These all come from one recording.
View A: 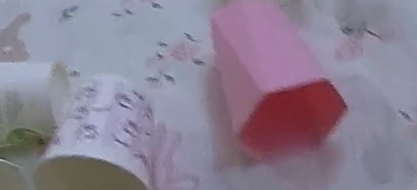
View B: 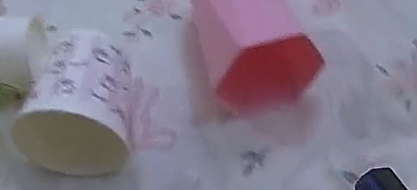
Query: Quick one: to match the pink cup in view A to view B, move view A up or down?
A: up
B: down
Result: A: up
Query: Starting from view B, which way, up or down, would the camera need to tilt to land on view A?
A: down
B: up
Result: B: up
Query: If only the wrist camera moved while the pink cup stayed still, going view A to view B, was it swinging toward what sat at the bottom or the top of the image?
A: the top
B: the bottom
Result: B: the bottom
